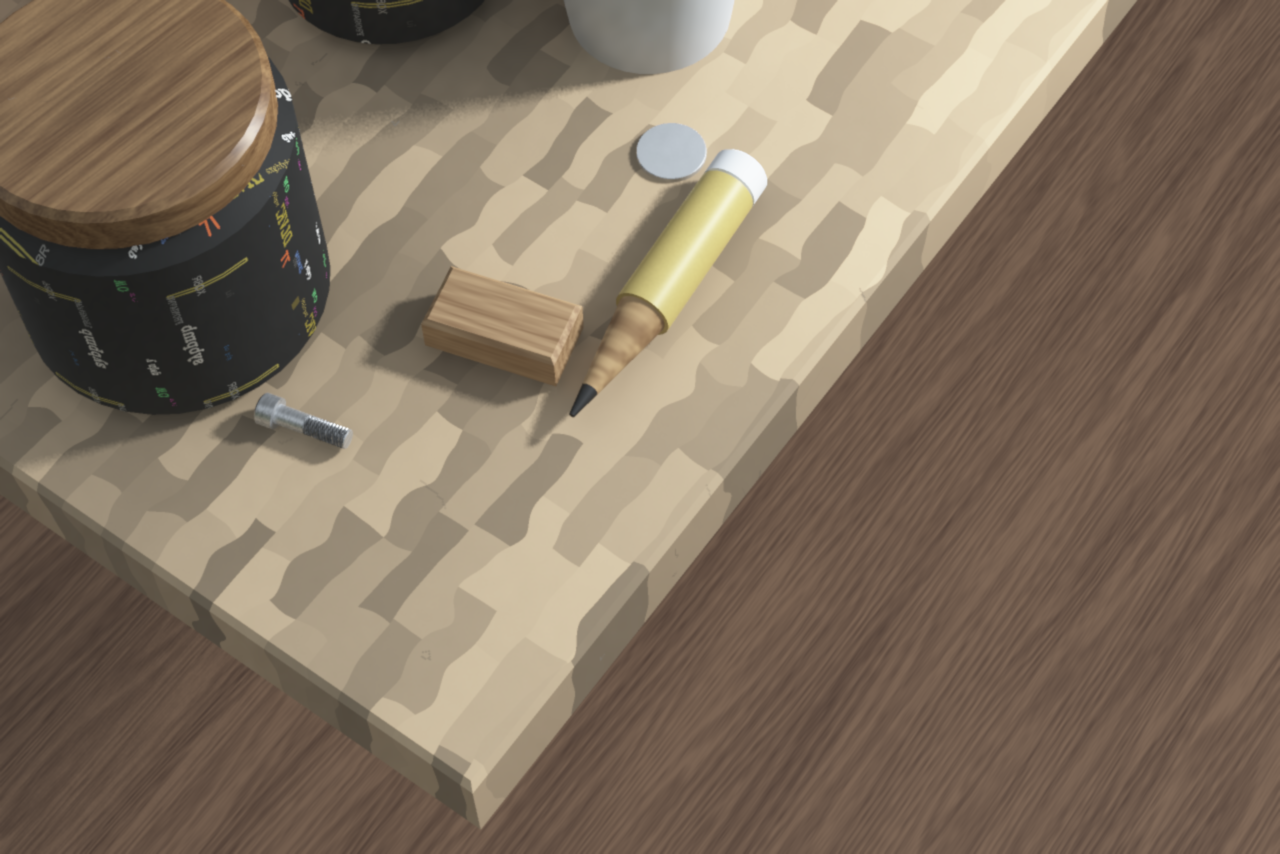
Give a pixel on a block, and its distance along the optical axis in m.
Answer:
[503,325], 0.636 m

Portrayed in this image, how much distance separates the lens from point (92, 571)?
140.1 cm

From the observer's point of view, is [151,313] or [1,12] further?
[1,12]

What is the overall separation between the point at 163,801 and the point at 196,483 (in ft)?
2.429

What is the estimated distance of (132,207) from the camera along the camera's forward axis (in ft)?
1.837

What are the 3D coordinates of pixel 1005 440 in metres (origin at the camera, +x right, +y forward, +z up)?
(0.232, 1.436, -0.009)

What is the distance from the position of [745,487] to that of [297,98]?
18.7 cm

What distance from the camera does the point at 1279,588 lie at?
1.379 m

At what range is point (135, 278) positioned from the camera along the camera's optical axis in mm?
576

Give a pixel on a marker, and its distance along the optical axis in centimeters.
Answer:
(675,265), 64.2 centimeters

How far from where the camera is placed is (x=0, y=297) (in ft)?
2.169

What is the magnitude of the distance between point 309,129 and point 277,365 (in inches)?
3.62

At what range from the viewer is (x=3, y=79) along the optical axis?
582mm

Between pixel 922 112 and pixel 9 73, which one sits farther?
pixel 922 112

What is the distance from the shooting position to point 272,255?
0.601 metres

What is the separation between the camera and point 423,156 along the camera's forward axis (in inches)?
26.95

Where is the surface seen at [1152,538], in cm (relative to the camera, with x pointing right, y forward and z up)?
(31.7, 139.8, -6.9)

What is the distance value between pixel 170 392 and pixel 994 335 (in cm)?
92.9

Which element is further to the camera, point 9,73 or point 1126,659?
point 1126,659
